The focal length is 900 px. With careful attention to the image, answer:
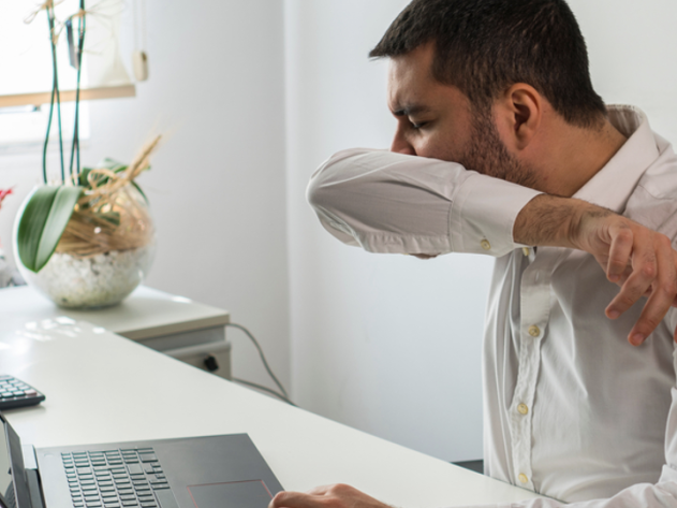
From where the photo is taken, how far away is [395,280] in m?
2.65

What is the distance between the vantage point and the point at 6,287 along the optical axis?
2145mm

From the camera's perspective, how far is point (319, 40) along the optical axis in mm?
2780

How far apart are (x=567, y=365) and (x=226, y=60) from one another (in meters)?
1.96

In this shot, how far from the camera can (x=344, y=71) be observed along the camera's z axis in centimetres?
269

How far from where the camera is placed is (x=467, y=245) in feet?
3.42

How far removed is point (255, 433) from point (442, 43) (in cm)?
57

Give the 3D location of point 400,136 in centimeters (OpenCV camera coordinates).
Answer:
(8, -15, 118)

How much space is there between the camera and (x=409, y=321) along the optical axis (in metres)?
2.62

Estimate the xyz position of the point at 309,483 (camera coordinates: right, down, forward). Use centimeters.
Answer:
(-3, 27, 107)

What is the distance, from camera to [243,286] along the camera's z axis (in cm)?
298

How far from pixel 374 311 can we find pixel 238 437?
1.59 m

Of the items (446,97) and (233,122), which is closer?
(446,97)

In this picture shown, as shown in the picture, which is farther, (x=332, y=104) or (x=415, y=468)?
(x=332, y=104)

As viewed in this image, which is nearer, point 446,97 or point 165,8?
point 446,97

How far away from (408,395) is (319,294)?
51cm

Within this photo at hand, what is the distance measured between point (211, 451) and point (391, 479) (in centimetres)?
23

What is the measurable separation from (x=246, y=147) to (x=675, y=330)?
214cm

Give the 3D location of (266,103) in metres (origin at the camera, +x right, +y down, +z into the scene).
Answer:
(-0.23, -0.48, 2.91)

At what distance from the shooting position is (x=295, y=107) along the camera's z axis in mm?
2919

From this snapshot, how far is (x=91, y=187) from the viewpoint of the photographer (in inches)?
77.0
